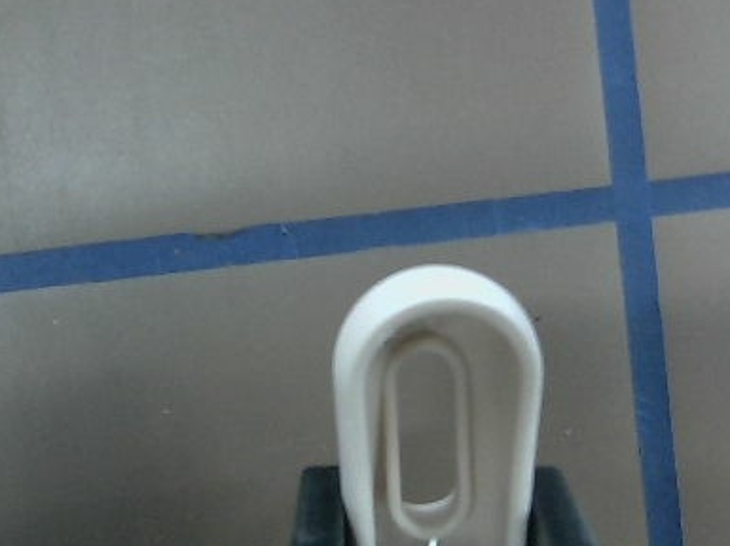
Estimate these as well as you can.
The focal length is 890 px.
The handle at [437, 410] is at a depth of 23.7 cm.
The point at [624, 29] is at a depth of 23.7 cm.
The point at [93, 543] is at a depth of 23.4 cm.
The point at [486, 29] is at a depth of 23.5 cm.
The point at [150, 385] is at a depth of 23.4 cm.
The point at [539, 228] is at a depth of 23.7 cm.
